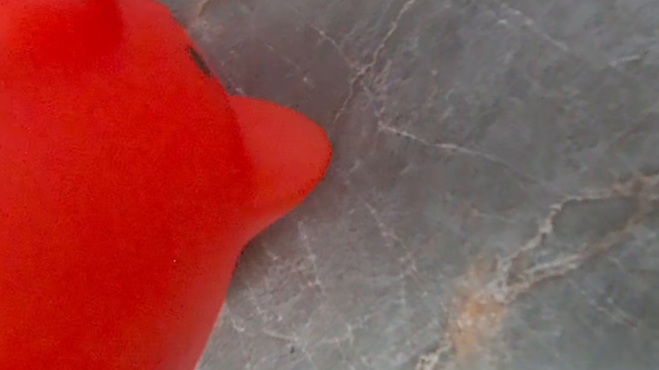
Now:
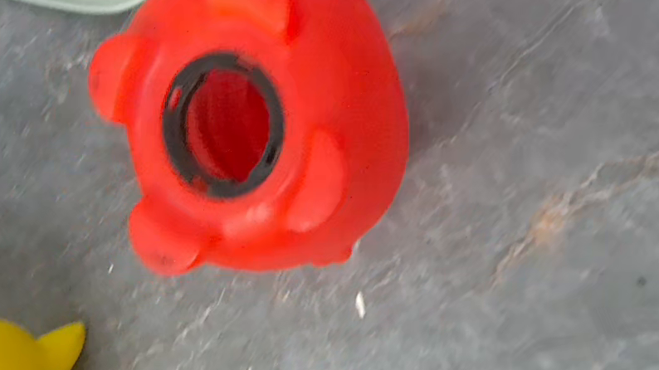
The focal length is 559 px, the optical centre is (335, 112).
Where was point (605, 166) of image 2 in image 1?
[566, 207]
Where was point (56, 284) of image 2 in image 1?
out of view
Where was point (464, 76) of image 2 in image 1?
[315, 63]
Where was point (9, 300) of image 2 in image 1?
out of view
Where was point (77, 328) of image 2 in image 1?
out of view
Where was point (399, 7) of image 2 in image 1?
out of view
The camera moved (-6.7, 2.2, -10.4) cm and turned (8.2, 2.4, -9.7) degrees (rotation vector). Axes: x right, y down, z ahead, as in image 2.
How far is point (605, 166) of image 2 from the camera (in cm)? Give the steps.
In image 1: (566, 207)
Lens distortion: small
Without the rotation = (566, 207) rotated by (-8.2, -2.4, 9.7) degrees = (521, 327)
Parallax in y = 327 − 166 = 161 px
Pixels from centre = 327 − 112 = 215 px
Depth = (focal length × move down − pixels from centre × move ahead) / parallax = (559 × 2.2 − 215 × (-10.4)) / 161 = (1229.8 − (-2236)) / 161 = 3465.8 / 161 = 21.5 cm
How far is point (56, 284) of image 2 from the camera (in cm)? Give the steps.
In image 1: out of view, so can't triangulate
Depth by eye ≈ 31.4 cm
